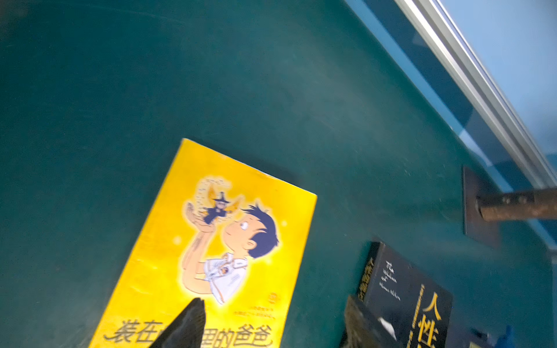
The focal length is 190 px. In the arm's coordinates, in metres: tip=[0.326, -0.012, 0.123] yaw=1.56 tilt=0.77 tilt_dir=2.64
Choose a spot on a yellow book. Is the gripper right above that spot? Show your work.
Yellow book: pixel (211, 241)
Spot straight below the gripper: (231, 254)
Offset right in the image ~ -0.019 m
Offset up in the image ~ 0.013 m
Image right, in the arm's axes = (cos(yaw), sin(yaw)) = (cos(1.56), sin(1.56)) = (0.011, 1.000)
Image up, in the arm's axes = (-sin(yaw), cos(yaw)) = (-1.000, 0.011)
Move = offset right * image right + offset up * image up = -0.019 * (0.011, 1.000) + 0.013 * (-1.000, 0.011) = (-0.013, -0.019) m
Target = tip + move = (0.326, -0.012) + (-0.013, -0.019) = (0.313, -0.031) m
Distance to move = sqrt((-0.013)**2 + (-0.019)**2) = 0.023 m
Lined up (within 0.02 m)? 0.023 >= 0.02, so no
